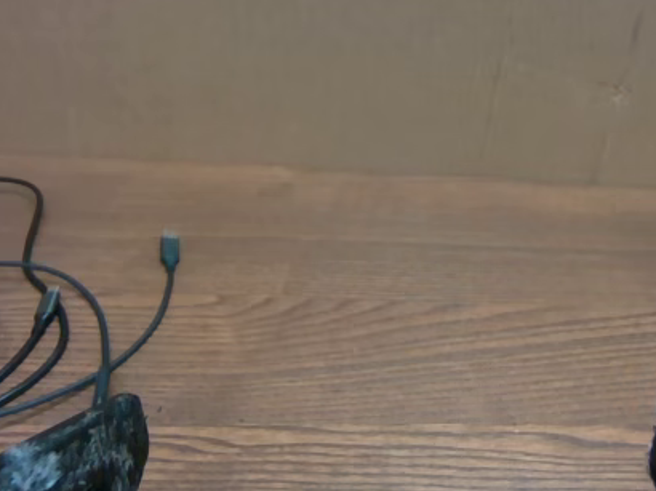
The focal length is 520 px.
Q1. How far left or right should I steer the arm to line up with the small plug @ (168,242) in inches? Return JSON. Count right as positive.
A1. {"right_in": -7.5}

